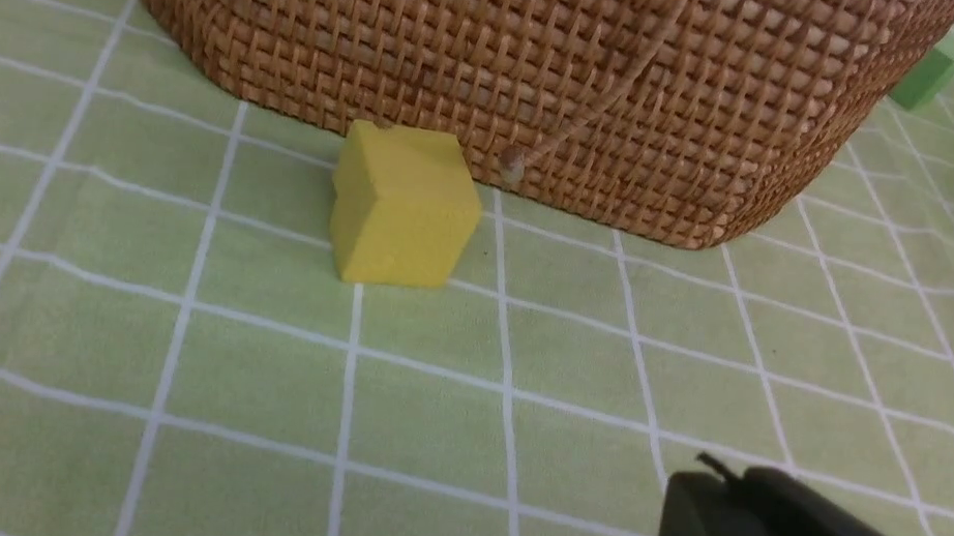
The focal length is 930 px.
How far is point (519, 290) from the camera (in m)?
0.30
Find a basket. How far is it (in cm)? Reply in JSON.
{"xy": [573, 54], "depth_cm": 27.7}
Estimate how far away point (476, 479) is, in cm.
24.7
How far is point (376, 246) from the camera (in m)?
0.27
